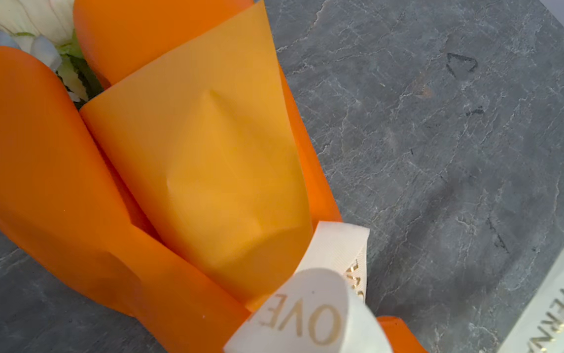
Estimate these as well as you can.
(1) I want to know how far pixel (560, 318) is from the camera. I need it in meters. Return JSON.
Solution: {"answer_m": 0.132}
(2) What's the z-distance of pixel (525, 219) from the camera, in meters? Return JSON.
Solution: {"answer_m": 0.281}
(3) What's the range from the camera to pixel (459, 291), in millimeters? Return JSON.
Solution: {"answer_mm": 243}
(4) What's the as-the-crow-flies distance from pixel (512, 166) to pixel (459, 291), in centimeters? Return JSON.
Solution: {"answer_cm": 15.1}
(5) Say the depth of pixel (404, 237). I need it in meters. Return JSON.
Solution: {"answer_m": 0.261}
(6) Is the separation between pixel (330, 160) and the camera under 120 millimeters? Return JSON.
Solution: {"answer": false}
